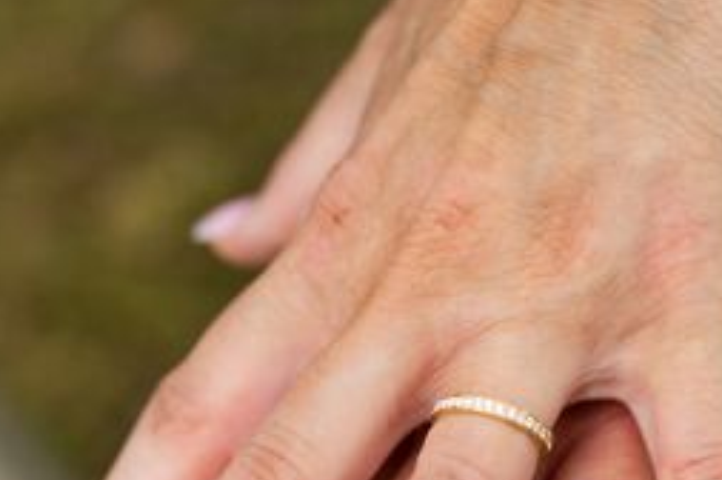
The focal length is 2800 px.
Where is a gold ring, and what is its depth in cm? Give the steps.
Location: (497, 415)
Edge pixels: (440, 398), (555, 435)
Size in the image = √((555 − 440)² + (435 − 398)²) = 121 px
Real size ≈ 1.8 cm
Depth = focal length × real size ÷ size in the image = 2800 × 1.8 ÷ 121 = 41.7 cm
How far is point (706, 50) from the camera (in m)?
0.425
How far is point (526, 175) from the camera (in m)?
0.425
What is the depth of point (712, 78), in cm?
42.4
